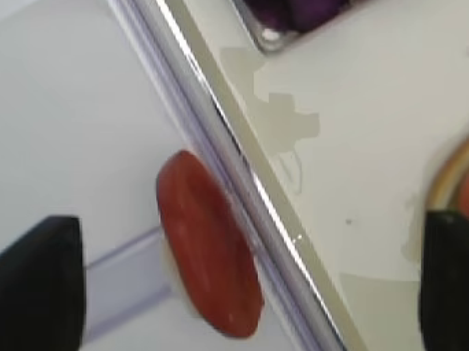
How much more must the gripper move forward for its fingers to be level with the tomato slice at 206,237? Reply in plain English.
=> Projected onto the approach axis, the distance from the fingertips to the tomato slice at 206,237 comes to 14.2 centimetres.
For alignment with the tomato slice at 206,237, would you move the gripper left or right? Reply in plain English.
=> With the gripper as reference, the tomato slice at 206,237 sits to the left.
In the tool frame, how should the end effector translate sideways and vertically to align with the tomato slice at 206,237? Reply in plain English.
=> Aligning the claw with the tomato slice at 206,237 in gripper coordinates takes 1.7 centimetres left and 8.5 centimetres down.
